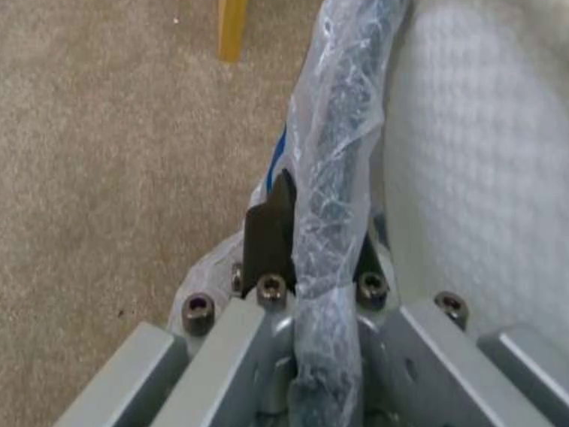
**Is distance camera to the spot at (225,137) smaller than 26 cm? Yes or no?**
no

**Find the depth of the spot at (66,364). (in centimetres)**
about 29.0 cm

**Distance of the spot at (191,191) from the lens? (in centimetres)**
about 37.7 cm

**Camera distance of the spot at (159,168)? (in centimetres)**
about 37.6 cm

**Find the distance between the spot at (66,364) and the spot at (223,131). (in centimetres)**
about 23.2 cm

